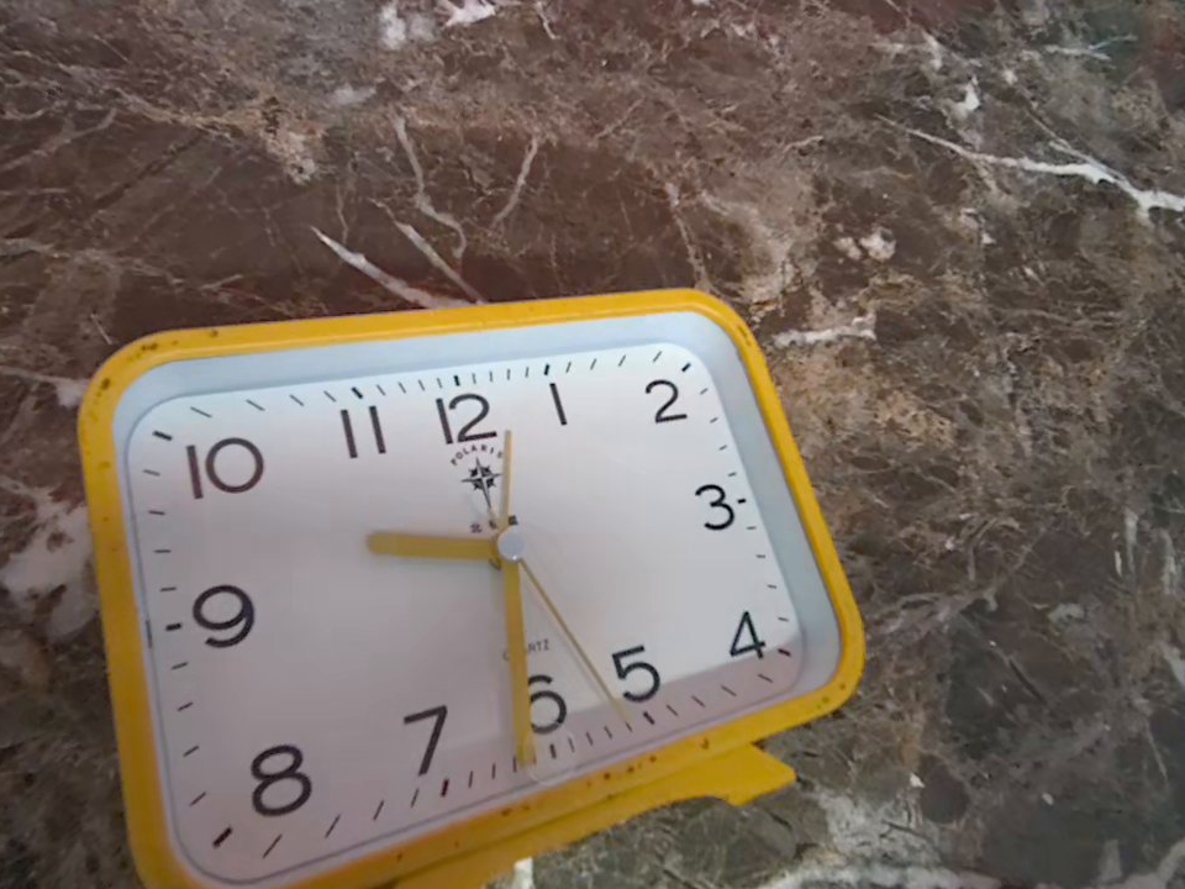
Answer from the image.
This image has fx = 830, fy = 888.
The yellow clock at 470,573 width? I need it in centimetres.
10.1 cm.

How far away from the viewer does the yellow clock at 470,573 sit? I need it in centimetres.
17.0 cm.

